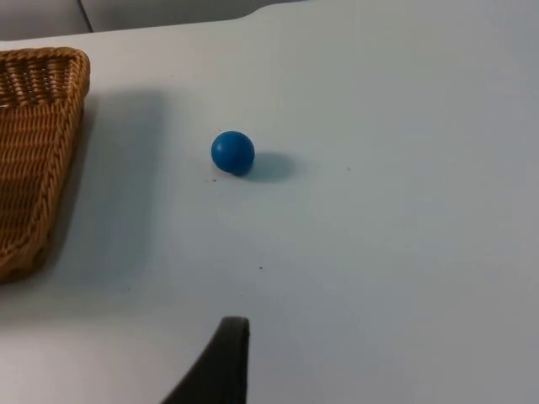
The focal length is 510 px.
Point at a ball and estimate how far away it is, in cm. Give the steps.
Location: (233, 153)
Edges: (211, 145), (254, 159)
Size in pixels = sqrt((254 - 211)^2 + (159 - 145)^2) = 45 px
Actual size ≈ 4.4 cm
Depth = focal length * actual size / size in pixels = 510 * 4.4 / 45 = 49.9 cm
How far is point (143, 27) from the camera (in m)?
0.819
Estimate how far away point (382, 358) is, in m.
0.389
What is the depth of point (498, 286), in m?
0.418
